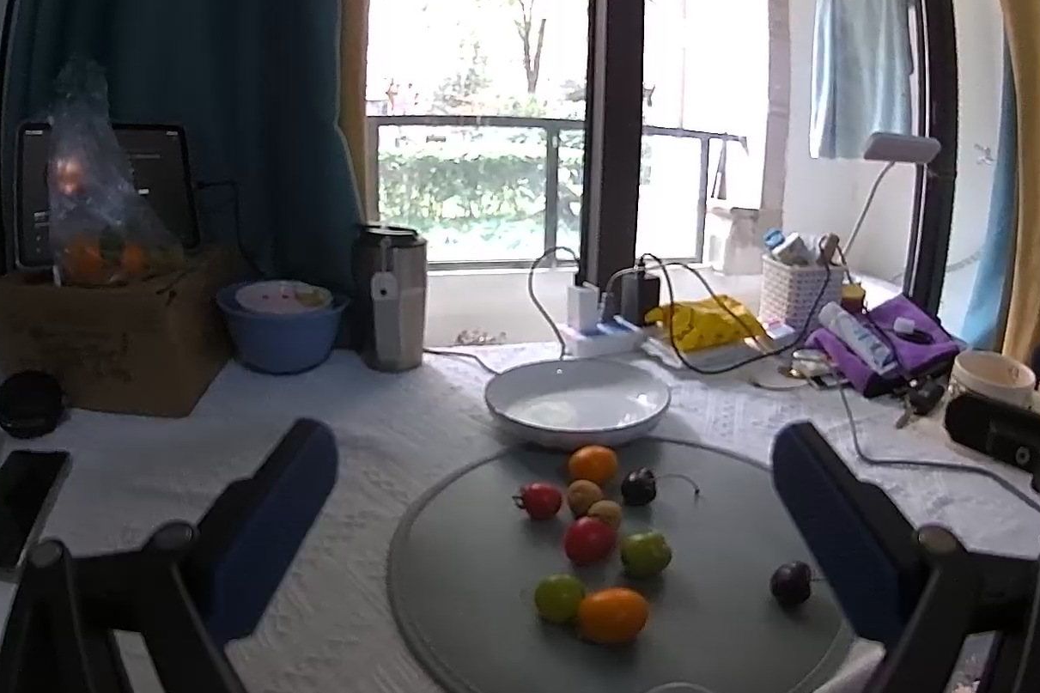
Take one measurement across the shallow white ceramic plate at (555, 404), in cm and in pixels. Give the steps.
Real span ≈ 17.4 cm
Edges: (487, 404), (669, 404)
Span in the image = 669 − 487 = 182 px
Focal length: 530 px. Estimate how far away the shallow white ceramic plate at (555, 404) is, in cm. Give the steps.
Depth = focal length × real span ÷ span in the image = 530 × 17.4 ÷ 182 = 50.7 cm
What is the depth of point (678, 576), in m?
0.284
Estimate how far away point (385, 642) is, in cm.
22.6
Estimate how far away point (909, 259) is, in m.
1.059
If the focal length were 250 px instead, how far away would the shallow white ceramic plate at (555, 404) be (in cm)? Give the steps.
Depth = focal length × real span ÷ span in the image = 250 × 17.4 ÷ 182 = 23.9 cm
